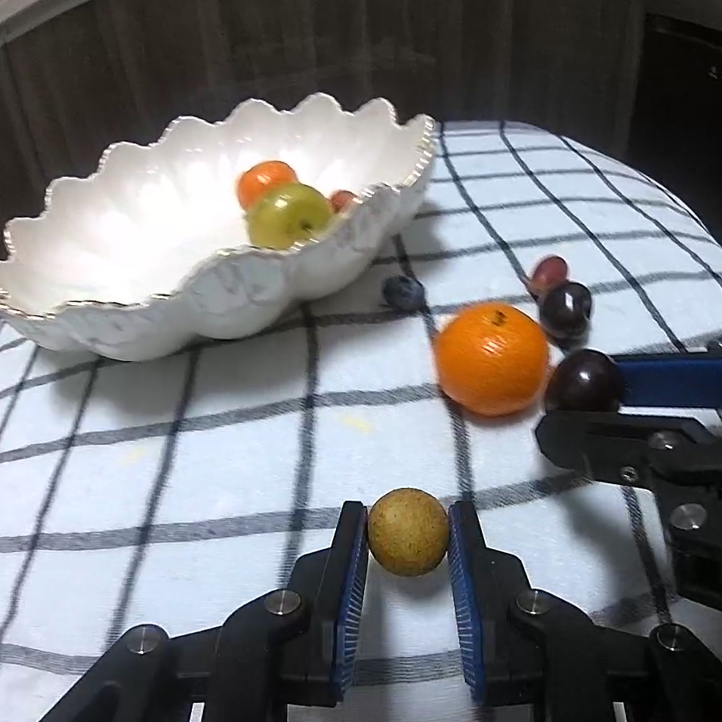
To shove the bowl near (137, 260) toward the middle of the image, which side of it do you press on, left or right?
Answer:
left
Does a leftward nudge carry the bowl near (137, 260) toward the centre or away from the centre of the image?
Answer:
away from the centre
